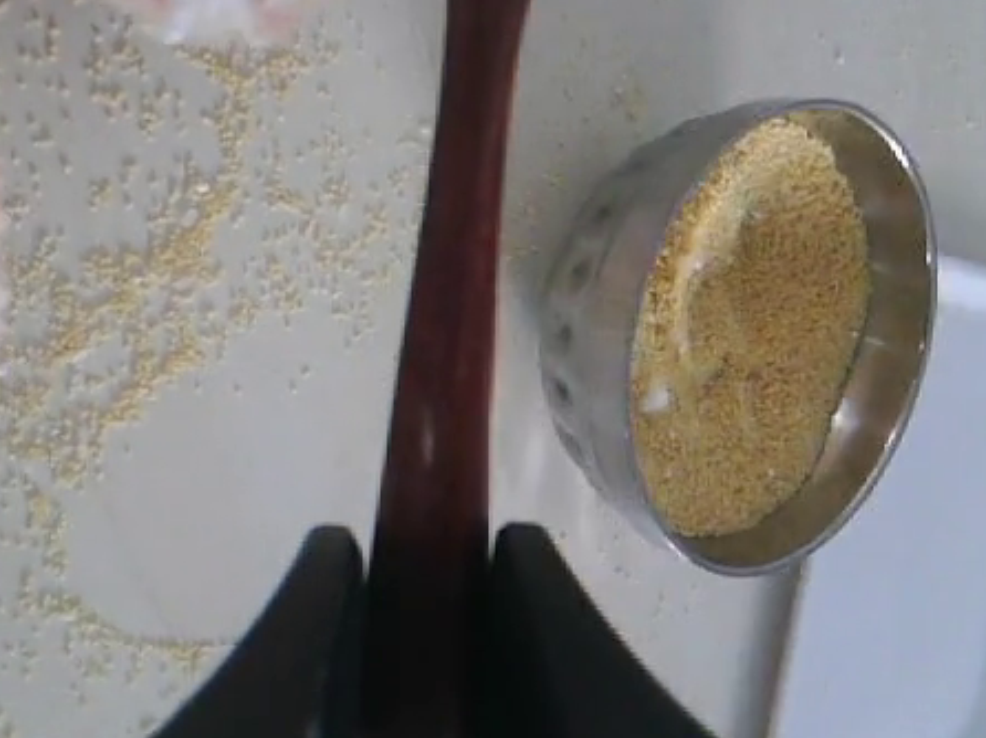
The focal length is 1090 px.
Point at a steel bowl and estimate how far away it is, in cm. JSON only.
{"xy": [604, 261], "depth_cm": 28.4}
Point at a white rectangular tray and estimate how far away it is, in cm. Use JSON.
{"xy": [909, 606], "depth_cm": 49.6}
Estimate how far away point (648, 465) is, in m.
0.319
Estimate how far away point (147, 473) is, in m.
0.273
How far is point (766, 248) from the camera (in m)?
0.346
